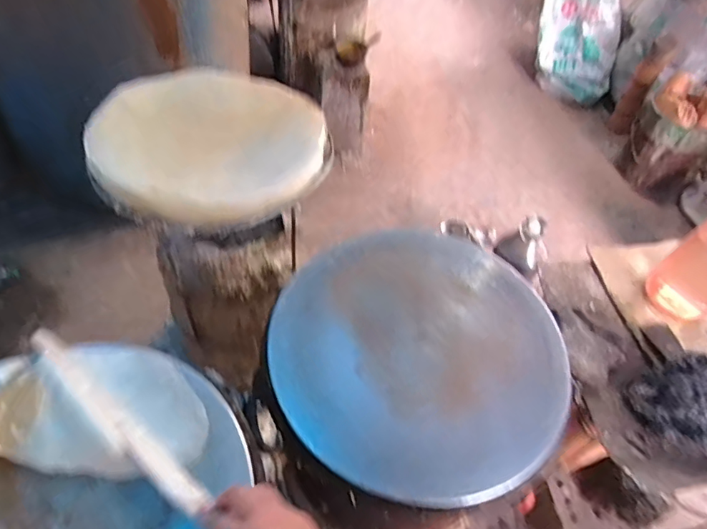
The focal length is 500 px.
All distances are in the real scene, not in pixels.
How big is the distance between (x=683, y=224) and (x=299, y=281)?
2.191 metres

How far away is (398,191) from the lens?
214.3 centimetres

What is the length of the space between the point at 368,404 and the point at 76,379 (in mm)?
315

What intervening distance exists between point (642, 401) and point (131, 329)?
4.863 feet

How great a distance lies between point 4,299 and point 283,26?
1.538 m

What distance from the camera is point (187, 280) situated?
0.925 metres

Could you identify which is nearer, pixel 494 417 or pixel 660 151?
pixel 494 417

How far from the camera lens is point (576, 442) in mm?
967

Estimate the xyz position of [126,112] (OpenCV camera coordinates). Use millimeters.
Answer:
(-372, -249, 810)

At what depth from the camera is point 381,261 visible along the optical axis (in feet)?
2.308

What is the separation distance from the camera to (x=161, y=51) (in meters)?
1.426

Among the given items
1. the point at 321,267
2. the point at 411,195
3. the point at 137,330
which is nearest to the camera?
the point at 321,267

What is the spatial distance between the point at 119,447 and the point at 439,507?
1.088 feet

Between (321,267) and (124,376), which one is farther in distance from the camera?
(321,267)

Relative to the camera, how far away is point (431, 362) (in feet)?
1.994

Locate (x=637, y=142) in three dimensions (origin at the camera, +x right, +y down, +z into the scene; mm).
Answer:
(1297, -558, 2264)

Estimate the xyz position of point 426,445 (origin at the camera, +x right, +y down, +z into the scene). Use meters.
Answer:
(0.083, 0.205, 0.561)

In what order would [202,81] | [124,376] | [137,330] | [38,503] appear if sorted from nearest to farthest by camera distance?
[38,503]
[124,376]
[202,81]
[137,330]

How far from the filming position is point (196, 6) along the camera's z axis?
143.3 cm

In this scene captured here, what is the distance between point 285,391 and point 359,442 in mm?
105

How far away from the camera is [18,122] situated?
1.603 meters

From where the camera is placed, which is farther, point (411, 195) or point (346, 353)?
point (411, 195)

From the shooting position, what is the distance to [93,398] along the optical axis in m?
0.500
